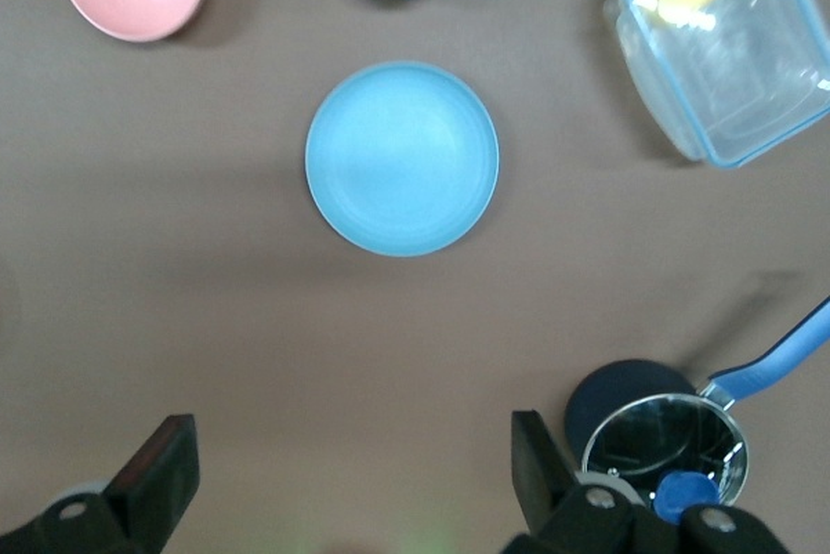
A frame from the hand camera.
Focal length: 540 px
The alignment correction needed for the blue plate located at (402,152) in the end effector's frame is 2.6 cm to the right and 8.8 cm up.
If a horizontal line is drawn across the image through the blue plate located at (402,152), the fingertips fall below it.
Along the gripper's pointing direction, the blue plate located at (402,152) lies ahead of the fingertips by 42.0 cm.
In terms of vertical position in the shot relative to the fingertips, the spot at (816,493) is further down.
